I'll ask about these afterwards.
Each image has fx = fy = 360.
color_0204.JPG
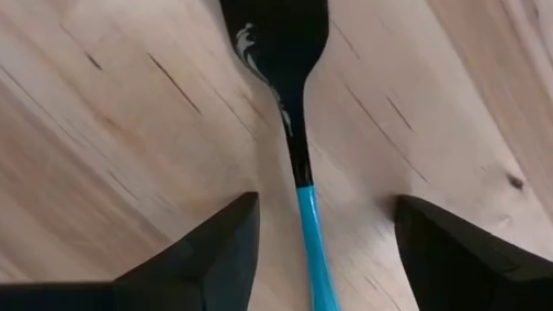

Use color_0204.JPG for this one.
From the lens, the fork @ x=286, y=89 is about 3.2 inches away.
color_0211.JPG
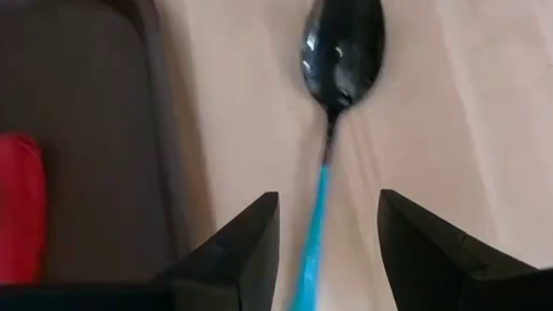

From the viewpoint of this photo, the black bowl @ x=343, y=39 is 6.4 inches away.
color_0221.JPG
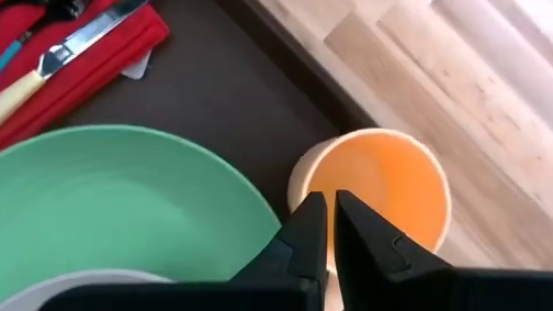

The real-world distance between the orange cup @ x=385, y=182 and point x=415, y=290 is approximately 9.1 inches.
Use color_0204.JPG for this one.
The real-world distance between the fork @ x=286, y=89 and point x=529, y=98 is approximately 2.2 inches.
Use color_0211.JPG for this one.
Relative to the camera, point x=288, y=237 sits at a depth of 7.0 inches.
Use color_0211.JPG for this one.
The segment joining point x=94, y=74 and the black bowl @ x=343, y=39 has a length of 5.7 inches.
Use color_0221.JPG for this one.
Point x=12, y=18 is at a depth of 10.3 inches.
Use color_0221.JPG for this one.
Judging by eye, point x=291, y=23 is 11.3 inches from the camera.
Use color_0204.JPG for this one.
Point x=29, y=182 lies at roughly 3.8 inches from the camera.
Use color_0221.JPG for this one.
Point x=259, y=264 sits 2.5 inches from the camera.
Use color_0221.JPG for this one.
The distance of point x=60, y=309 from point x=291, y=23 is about 11.1 inches.
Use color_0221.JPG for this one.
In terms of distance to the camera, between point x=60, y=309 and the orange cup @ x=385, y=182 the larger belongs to the orange cup @ x=385, y=182.
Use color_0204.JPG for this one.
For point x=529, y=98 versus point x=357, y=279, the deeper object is point x=357, y=279.
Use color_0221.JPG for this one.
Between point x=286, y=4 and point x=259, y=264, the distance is 10.5 inches.
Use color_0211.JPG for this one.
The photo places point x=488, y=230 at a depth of 6.3 inches.
